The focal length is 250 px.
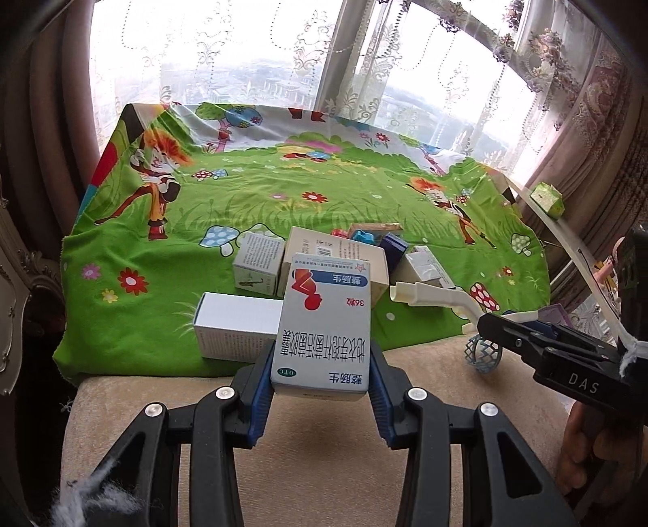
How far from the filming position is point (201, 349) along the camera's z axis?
0.176 metres

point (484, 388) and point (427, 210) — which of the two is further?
point (427, 210)

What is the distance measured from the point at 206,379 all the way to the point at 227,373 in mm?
20

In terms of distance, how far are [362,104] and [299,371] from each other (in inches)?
29.46

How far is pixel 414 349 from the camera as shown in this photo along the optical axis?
20.4 cm

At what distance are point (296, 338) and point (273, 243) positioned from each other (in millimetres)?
145

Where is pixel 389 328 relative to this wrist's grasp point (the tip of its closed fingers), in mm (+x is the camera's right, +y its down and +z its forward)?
(74, 15, 121)

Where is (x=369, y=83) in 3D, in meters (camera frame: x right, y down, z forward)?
(0.142, -0.561, 0.538)

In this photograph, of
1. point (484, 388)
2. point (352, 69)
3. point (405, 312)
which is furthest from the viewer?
point (352, 69)

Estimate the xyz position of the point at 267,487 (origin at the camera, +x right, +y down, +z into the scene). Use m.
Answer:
(-0.024, 0.097, 0.087)

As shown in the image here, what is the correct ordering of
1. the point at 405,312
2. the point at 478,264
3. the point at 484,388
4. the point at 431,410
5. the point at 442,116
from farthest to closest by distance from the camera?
the point at 442,116 → the point at 478,264 → the point at 405,312 → the point at 484,388 → the point at 431,410

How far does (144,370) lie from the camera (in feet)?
0.531

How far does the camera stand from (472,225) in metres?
0.478

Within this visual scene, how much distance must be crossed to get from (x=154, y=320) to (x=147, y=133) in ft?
1.063

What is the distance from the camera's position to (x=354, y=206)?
1.283 feet

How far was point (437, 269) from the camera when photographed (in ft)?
0.922

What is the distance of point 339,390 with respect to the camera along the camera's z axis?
9.1cm

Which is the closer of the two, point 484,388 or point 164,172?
point 484,388

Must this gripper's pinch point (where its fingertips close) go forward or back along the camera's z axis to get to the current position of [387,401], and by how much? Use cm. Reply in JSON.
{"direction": "back", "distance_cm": 5.4}

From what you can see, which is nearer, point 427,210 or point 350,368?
point 350,368

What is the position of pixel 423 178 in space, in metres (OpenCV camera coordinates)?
(0.276, -0.273, 0.586)

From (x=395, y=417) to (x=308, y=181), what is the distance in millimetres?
411

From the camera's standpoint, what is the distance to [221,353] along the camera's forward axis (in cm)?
18.0

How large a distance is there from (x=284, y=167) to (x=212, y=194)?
6.52 inches

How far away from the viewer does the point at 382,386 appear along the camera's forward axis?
0.085 metres

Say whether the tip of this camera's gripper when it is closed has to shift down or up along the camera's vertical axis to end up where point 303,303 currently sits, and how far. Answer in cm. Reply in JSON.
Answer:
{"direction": "up", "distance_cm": 2.5}

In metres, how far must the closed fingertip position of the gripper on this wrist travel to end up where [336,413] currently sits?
0.043
